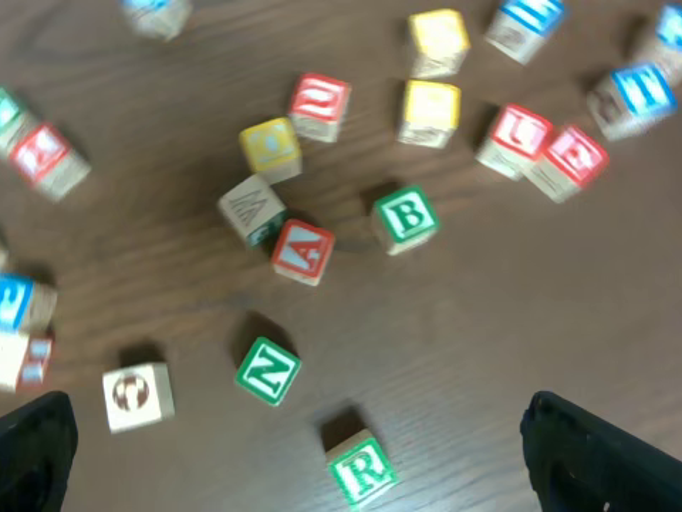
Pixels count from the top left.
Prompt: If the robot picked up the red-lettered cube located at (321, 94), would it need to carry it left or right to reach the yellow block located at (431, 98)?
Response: right

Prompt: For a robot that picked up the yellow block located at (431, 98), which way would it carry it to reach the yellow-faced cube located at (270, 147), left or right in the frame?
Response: left

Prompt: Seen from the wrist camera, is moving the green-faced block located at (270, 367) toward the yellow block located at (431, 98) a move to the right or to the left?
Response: right

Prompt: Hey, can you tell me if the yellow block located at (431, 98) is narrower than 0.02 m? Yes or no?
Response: no

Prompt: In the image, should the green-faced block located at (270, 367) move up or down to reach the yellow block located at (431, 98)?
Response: up

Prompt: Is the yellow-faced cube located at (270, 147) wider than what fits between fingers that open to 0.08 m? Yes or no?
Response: no

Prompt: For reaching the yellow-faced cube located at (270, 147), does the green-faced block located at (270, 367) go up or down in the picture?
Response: up

